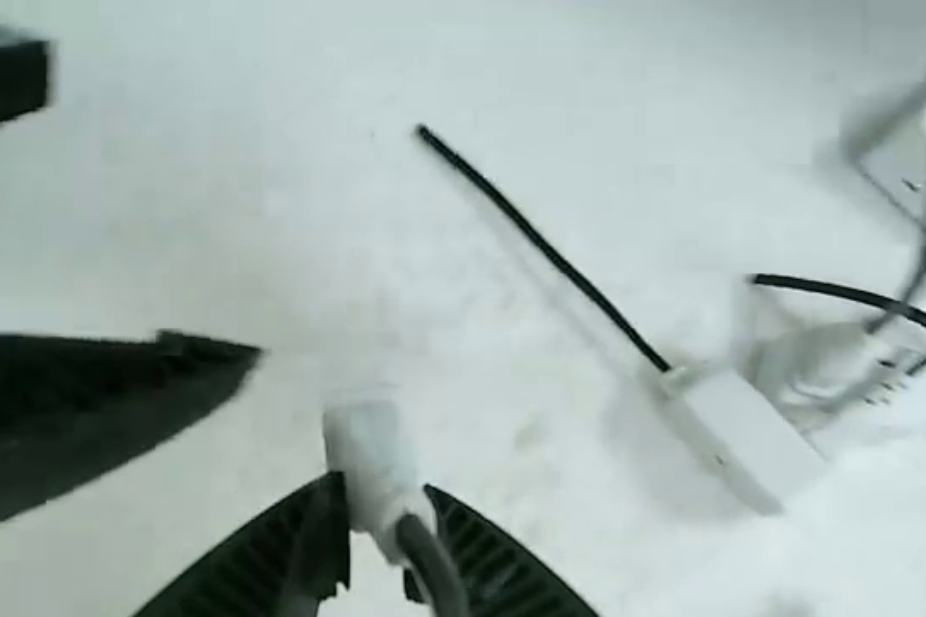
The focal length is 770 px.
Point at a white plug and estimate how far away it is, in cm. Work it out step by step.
Position in the image: (368, 450)
Endpoints: (347, 492), (416, 465)
Apparent size = √((416 - 347)² + (492 - 465)²) = 74 px
Physical size ≈ 1.3 cm
Depth = focal length · physical size / apparent size = 770 · 1.3 / 74 = 13.5 cm
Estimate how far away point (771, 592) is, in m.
0.248
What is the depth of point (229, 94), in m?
0.306
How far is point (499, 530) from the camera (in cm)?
11.9
